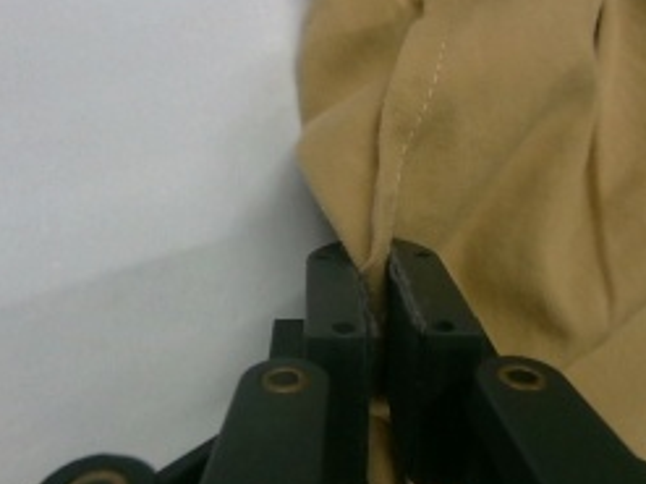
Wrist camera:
**Question:** What distance separates the surface at 445,283 from the camera?
A. 149 millimeters
B. 88 millimeters
**Answer:** B. 88 millimeters

**Question:** Need depth of the tan cloth at 553,171 from the camera.
A. 274 millimeters
B. 139 millimeters
**Answer:** B. 139 millimeters

**Question:** the depth at the surface at 129,153?
A. 112 millimeters
B. 59 millimeters
**Answer:** A. 112 millimeters

